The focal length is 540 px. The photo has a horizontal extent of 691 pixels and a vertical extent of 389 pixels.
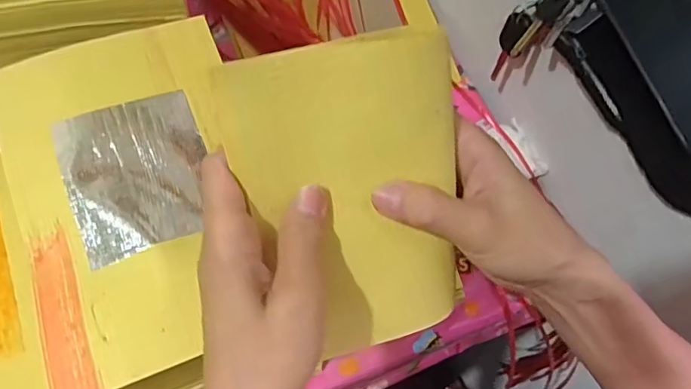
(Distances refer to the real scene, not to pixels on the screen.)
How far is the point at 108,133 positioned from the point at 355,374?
28.5 centimetres

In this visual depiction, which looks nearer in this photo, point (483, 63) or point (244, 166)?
point (244, 166)

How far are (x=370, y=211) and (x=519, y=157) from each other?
0.350m

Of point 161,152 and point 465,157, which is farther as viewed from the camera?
point 161,152

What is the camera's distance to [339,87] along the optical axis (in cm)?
24.3

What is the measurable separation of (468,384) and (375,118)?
86.3 cm

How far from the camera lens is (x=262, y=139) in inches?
9.80

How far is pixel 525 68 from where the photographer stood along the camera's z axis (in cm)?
54.8

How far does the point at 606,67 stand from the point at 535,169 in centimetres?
12.6

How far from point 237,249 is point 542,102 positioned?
0.407 meters

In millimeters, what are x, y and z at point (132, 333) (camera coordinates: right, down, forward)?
(-121, 79, 306)

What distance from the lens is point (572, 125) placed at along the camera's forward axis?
19.89 inches

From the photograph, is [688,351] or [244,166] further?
[688,351]

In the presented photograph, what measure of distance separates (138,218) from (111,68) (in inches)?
4.48

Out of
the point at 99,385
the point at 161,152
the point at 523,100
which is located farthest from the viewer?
the point at 523,100

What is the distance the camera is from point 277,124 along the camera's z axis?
24.8 centimetres

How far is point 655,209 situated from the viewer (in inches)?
17.15

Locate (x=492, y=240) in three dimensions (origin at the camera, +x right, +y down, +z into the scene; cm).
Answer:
(7.1, 2.2, 25.9)

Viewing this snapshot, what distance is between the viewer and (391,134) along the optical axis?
0.249m

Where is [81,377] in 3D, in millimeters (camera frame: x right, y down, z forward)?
(-144, 100, 294)

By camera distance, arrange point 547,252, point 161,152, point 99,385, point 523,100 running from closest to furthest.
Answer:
point 547,252, point 99,385, point 161,152, point 523,100

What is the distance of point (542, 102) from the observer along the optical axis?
0.538 m

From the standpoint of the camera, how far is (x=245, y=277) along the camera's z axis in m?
0.232
